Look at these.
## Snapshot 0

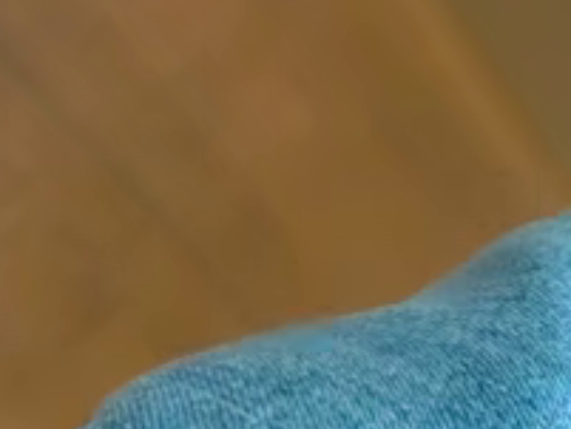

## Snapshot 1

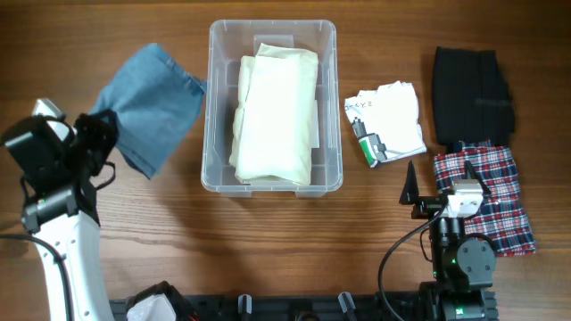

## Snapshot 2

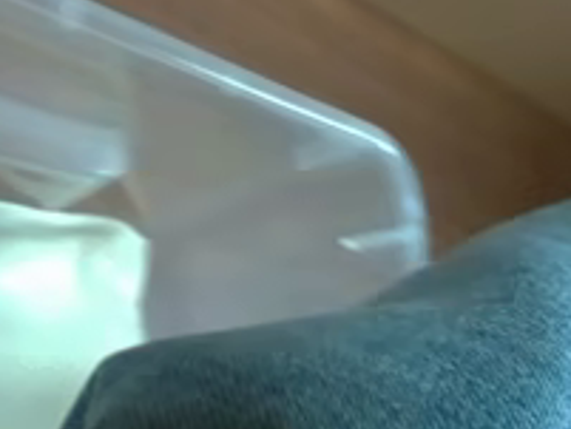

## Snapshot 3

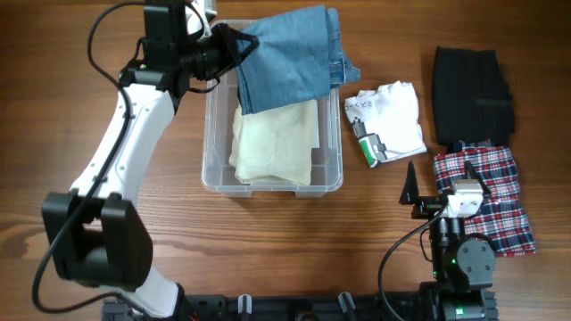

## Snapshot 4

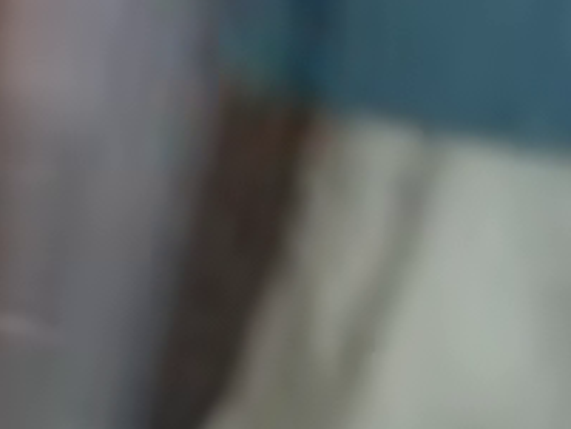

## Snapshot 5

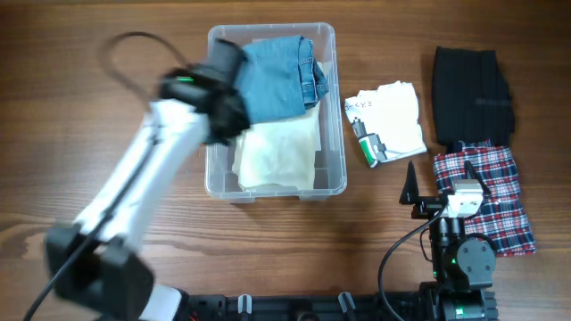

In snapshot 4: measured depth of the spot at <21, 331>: 0.248 m
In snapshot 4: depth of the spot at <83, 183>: 0.245 m
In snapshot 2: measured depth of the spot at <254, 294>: 0.321 m
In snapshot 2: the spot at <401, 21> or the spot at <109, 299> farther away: The spot at <401, 21>
